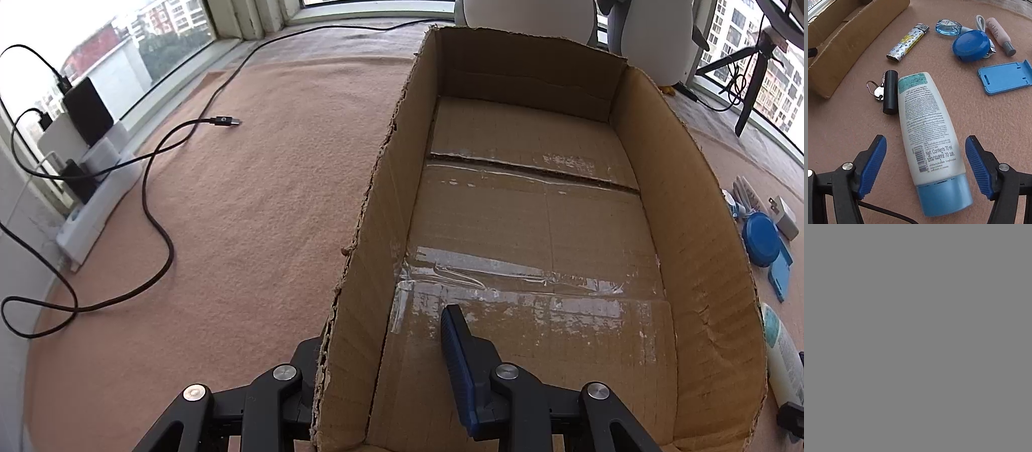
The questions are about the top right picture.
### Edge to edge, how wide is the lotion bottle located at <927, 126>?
45 mm

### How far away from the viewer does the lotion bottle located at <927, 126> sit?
120 mm

